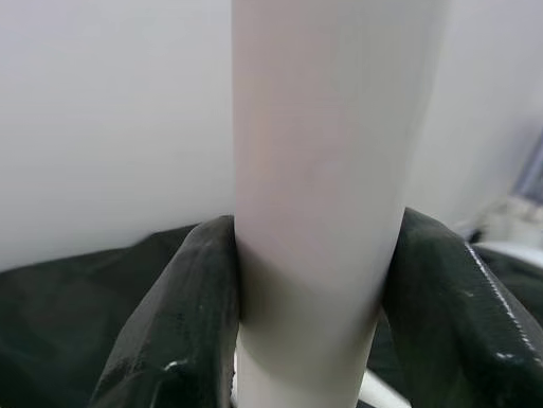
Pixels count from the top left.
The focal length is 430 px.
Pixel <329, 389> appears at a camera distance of 9.0 cm.
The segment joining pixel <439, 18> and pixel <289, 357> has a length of 6.6 cm.
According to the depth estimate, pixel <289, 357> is 8.5 cm from the camera.
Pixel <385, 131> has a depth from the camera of 6.6 cm.
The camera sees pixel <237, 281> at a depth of 8.3 cm.
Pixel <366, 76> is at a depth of 6.3 cm.
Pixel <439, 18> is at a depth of 6.5 cm.
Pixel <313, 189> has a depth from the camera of 6.8 cm.
